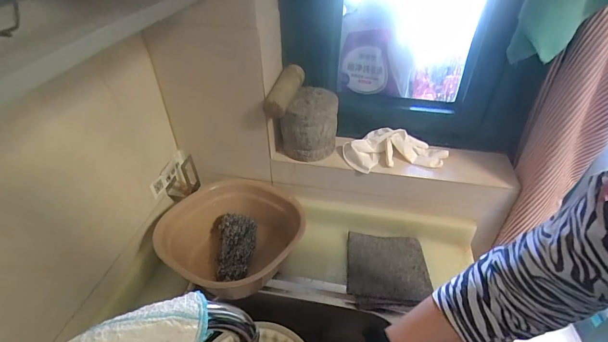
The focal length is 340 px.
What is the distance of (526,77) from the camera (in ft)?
1.970

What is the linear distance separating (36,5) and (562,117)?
71.8 centimetres

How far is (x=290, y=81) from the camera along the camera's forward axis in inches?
23.13

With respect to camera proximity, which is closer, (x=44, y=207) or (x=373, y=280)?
(x=44, y=207)

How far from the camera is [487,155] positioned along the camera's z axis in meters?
0.655

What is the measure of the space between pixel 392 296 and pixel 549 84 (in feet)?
1.393

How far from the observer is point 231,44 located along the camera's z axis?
1.738 ft

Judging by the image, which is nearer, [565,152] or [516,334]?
[516,334]

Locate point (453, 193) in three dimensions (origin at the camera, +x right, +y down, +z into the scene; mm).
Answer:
(273, 41, 615)

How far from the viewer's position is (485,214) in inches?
24.61

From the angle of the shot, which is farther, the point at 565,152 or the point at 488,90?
the point at 488,90

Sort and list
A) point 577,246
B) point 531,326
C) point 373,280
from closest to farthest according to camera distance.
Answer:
point 577,246 → point 531,326 → point 373,280

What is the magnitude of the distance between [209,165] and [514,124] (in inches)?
23.57

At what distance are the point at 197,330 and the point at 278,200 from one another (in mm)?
411

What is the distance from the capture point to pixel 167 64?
57.3 cm

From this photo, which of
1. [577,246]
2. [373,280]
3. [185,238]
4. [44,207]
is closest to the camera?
[577,246]

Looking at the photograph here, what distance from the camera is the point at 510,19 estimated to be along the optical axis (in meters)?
0.561

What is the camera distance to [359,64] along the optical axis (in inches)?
27.58

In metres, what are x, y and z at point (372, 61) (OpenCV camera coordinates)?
(0.138, -0.221, 0.681)

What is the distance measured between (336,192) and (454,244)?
25.5cm

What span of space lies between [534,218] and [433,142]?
0.221 m

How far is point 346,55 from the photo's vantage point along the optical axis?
0.683 metres

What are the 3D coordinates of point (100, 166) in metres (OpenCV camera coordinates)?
(-0.305, -0.007, 0.505)
